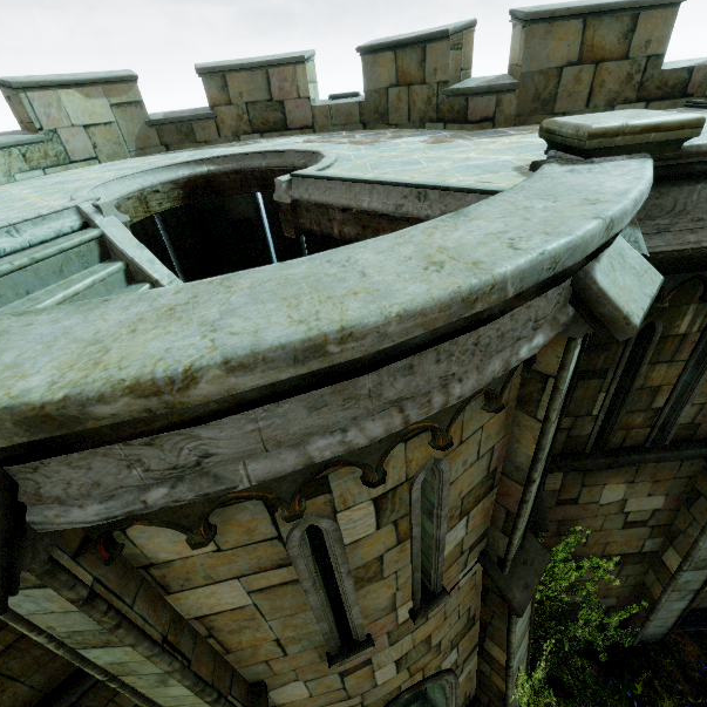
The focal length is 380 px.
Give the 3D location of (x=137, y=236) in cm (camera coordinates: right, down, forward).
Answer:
(-509, -276, 903)

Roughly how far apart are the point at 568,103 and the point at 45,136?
9.41m

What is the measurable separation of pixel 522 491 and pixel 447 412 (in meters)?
2.12

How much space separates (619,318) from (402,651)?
188 inches

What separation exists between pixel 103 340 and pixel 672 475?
332 inches

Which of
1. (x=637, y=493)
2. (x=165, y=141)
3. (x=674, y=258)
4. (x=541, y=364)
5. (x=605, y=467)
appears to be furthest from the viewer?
(x=165, y=141)

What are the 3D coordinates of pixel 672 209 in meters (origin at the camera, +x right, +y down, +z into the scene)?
(3.23, -1.45, 3.75)

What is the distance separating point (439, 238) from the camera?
2.07 meters

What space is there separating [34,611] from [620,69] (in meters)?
9.48

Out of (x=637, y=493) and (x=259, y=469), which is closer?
(x=259, y=469)

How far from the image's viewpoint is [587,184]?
2639mm

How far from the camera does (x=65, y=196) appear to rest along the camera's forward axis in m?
5.19

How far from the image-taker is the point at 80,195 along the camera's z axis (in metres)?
4.79

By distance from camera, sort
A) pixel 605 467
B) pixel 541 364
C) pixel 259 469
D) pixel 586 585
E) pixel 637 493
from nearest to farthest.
pixel 259 469, pixel 541 364, pixel 605 467, pixel 637 493, pixel 586 585

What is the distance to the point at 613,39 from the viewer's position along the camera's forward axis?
5.83m

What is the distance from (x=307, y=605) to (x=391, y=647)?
2035 mm

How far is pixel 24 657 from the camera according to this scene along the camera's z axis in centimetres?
390

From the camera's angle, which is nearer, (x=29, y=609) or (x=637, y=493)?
(x=29, y=609)

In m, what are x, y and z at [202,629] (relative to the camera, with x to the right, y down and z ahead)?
(-1.29, 2.35, 3.18)

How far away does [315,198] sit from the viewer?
4174mm

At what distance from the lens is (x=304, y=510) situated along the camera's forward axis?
241 cm

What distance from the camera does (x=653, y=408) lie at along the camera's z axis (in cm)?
554

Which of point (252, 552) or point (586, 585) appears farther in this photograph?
point (586, 585)
